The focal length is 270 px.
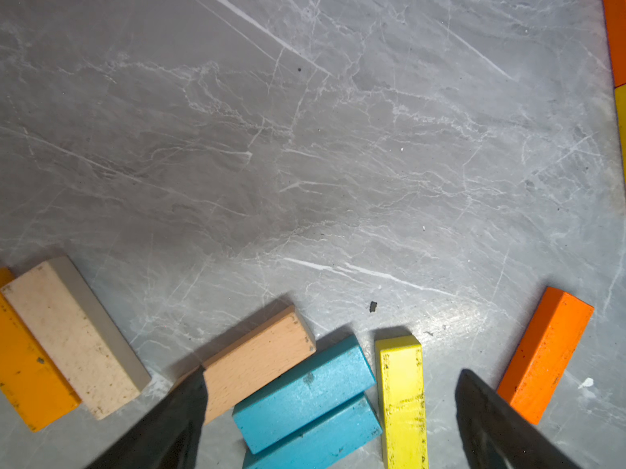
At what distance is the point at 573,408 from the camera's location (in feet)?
0.660

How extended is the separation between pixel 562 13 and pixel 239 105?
0.748 ft

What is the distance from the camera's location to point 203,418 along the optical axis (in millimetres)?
94

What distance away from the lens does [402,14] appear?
0.170 metres

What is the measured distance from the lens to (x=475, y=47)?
173 mm

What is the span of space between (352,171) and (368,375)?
0.125m

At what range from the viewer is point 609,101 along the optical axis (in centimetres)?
17.9

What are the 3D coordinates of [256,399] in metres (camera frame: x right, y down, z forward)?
(-0.034, 0.097, 0.175)

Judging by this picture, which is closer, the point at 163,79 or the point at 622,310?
the point at 163,79

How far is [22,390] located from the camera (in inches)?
6.64

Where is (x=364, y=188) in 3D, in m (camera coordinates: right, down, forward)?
(0.035, -0.029, 0.179)

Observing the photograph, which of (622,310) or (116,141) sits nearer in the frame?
(116,141)

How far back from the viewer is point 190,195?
17.6 centimetres

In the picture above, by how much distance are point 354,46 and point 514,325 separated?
0.217 meters

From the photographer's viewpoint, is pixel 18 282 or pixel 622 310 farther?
pixel 622 310

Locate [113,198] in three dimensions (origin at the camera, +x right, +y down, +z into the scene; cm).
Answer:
(-12.0, -2.1, 17.5)

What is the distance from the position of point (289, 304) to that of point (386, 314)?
6.8 cm

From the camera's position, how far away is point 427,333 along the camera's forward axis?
0.625 ft

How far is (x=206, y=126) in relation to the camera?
0.173 metres

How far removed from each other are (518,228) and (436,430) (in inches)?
6.02

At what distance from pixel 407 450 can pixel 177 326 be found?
17.3 cm
